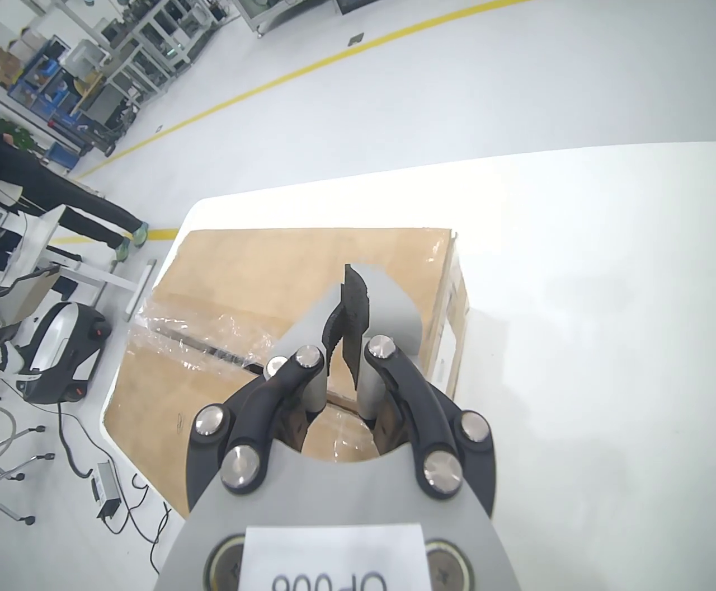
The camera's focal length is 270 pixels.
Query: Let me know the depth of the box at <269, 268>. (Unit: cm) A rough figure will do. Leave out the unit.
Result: 23
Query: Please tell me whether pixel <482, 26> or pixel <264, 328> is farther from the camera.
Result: pixel <482, 26>
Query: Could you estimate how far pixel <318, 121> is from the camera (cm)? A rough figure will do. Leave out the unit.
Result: 170
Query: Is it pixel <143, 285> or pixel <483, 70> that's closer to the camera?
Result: pixel <483, 70>
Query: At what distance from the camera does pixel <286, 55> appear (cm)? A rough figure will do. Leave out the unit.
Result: 232
